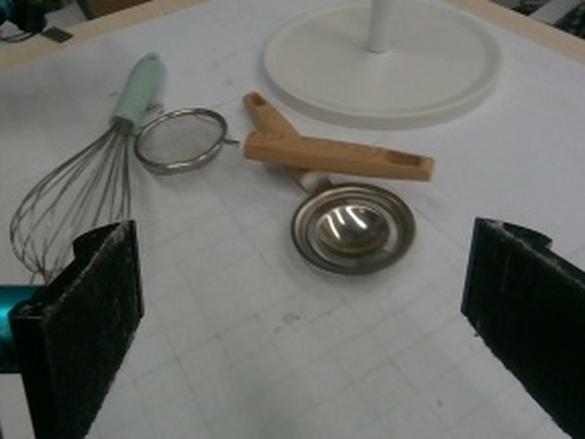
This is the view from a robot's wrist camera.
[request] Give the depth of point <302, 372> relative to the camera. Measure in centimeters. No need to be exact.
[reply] About 22 centimeters.
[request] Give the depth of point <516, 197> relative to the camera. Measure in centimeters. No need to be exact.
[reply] About 30 centimeters.
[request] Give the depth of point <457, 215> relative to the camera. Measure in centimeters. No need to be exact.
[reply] About 29 centimeters.
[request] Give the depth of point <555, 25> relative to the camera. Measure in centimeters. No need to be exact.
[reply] About 148 centimeters.
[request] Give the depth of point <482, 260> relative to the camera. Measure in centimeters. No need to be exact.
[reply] About 10 centimeters.
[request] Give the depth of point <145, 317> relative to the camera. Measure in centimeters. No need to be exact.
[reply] About 25 centimeters.
